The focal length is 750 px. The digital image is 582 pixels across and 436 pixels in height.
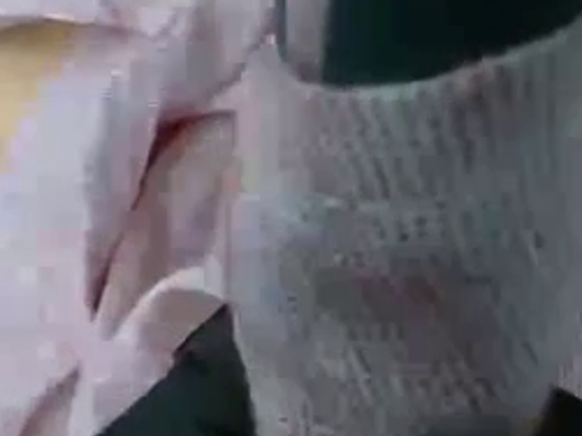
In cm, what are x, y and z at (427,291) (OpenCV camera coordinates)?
(1.0, 0.5, 5.5)

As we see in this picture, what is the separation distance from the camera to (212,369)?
71mm

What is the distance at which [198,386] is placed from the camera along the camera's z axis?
0.223 ft

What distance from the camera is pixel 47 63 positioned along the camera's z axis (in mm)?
287

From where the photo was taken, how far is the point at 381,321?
57mm

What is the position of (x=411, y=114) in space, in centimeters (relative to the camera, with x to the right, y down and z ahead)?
(0.8, -0.7, 4.9)

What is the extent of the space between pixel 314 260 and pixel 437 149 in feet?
0.039

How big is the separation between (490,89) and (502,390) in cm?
2.5

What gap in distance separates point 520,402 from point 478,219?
0.018 meters

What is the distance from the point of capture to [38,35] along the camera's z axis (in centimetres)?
29.1

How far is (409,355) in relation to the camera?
58 millimetres

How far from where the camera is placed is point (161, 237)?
8.91 inches

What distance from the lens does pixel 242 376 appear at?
6.7cm

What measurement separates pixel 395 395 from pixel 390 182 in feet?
0.060

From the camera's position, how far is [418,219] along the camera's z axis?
5.2 cm

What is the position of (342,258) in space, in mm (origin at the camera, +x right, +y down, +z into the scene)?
(4, 3, 54)
